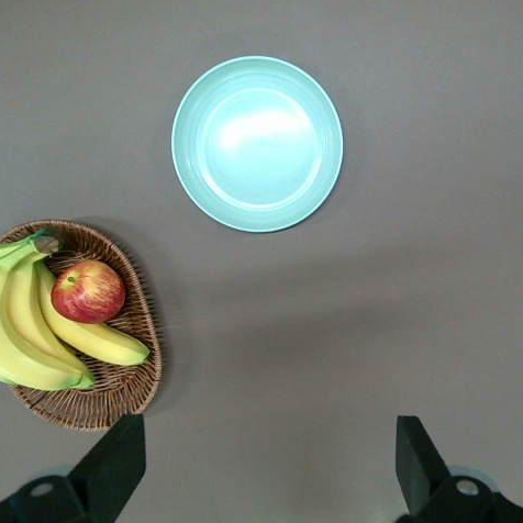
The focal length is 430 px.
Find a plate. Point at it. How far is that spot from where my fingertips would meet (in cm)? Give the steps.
Where the fingertips would meet: at (272, 425), depth ≈ 16.4 cm
Plate: at (257, 132), depth ≈ 50.4 cm
Ahead = object depth − fingertip depth = 50.4 − 16.4 = 34.0 cm
Right of the fingertips ≈ -3.9 cm
Down from the fingertips ≈ -21.8 cm
Straight-line distance = √(ahead² + right² + down²) = √(34.0² + (-3.9)² + (-21.8)²) = 40.6 cm
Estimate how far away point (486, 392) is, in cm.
57.8
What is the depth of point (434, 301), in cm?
55.2
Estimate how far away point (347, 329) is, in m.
0.559
